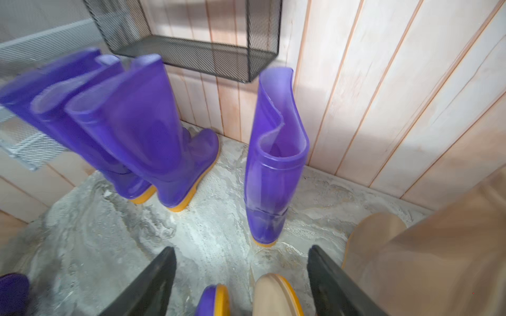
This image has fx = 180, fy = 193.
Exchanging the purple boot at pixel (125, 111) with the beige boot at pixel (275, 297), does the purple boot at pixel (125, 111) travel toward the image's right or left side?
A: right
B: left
A
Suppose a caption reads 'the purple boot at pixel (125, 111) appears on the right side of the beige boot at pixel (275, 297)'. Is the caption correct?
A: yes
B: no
B
